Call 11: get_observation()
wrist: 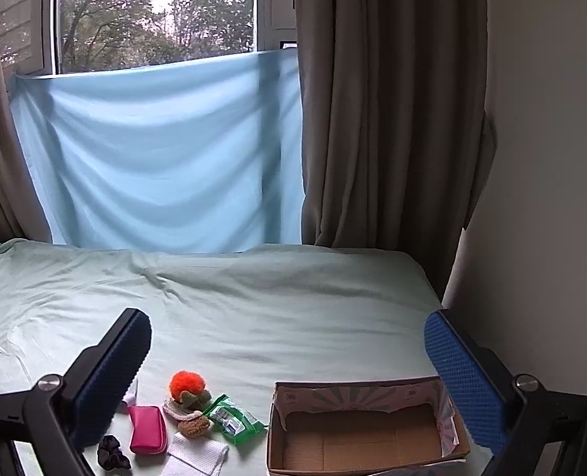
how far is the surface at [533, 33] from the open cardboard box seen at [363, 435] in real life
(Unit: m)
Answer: 0.935 metres
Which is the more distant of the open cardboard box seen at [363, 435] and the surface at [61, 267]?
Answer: the surface at [61, 267]
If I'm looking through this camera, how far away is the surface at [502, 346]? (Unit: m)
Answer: 0.711 metres
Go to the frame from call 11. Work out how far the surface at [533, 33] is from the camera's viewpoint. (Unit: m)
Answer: 0.490 metres
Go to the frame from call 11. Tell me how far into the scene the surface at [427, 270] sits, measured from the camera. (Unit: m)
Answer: 1.089 metres
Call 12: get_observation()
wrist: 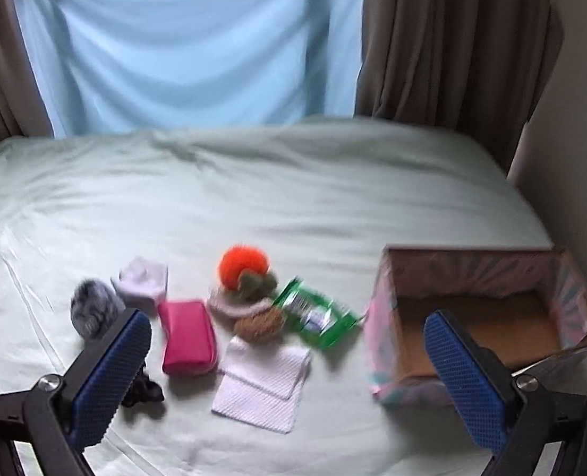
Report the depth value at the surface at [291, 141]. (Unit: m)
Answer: 0.709 metres
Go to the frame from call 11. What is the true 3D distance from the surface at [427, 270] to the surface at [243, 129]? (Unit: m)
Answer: 0.806 metres
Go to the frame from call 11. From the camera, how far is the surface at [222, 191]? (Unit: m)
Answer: 1.162 metres
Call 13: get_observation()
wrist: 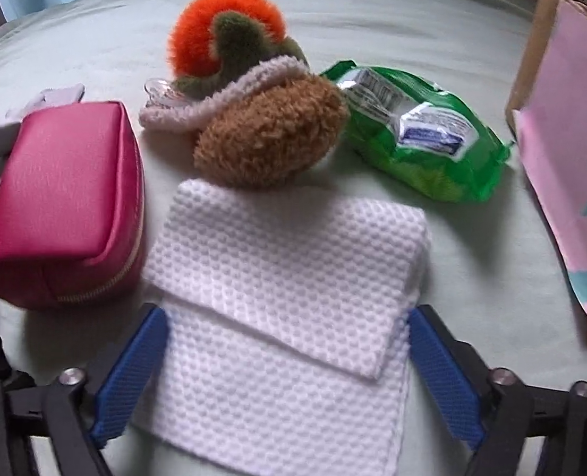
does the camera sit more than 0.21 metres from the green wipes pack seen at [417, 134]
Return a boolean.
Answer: false
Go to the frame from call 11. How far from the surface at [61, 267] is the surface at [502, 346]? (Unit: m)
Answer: 1.382 metres
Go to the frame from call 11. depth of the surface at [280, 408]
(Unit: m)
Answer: 0.516 metres
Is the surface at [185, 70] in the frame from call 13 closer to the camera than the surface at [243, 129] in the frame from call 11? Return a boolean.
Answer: true
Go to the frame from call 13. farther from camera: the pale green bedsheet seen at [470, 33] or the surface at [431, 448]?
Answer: the pale green bedsheet seen at [470, 33]
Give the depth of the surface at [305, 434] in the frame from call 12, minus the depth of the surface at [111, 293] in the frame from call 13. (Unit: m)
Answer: 0.205 metres
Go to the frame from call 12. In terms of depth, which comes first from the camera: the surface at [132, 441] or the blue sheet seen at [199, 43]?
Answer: the surface at [132, 441]
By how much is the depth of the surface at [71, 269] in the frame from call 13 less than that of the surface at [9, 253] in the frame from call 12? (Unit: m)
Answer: 0.386 metres
